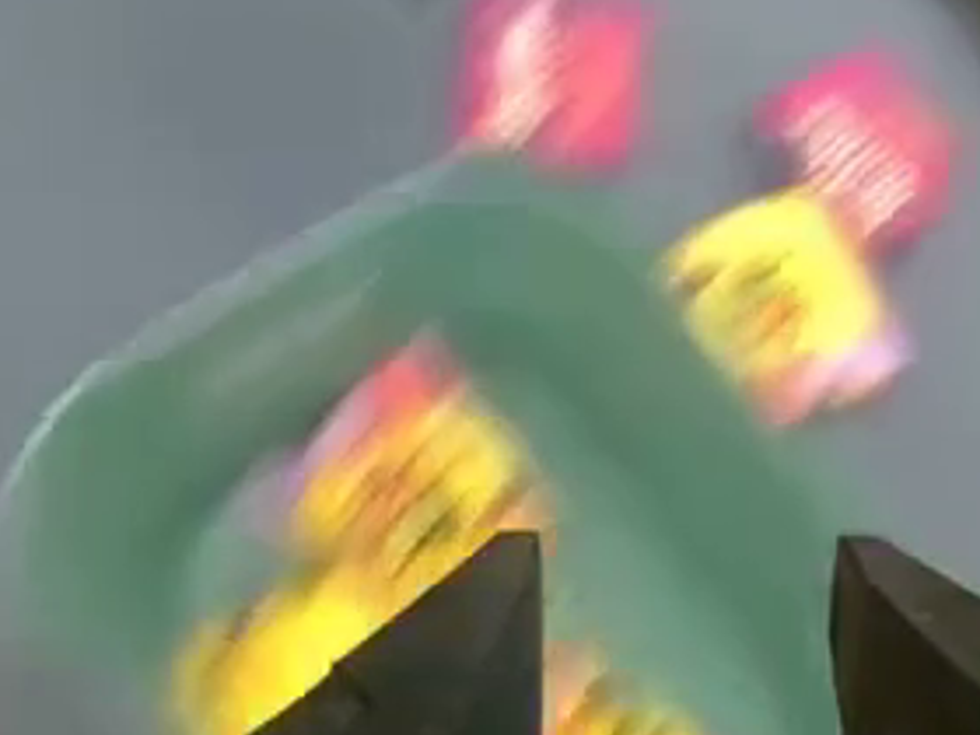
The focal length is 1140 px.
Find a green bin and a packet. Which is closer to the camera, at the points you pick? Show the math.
Green bin: pixel (481, 257), depth ≈ 34.5 cm
Packet: pixel (551, 40), depth ≈ 46.6 cm
Compare the depths: 34.5 < 46.6
Closer to the camera: green bin
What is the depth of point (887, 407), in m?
0.454
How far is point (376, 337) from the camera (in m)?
0.367
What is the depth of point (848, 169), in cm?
47.4
